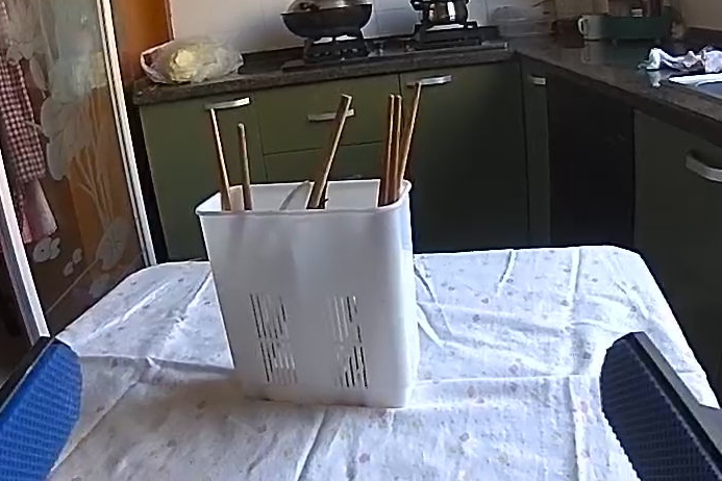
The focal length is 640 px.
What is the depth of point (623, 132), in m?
1.212
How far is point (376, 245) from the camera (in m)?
0.407
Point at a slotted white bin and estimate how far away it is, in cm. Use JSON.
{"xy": [313, 287], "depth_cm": 43.0}
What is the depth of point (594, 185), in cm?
143.1
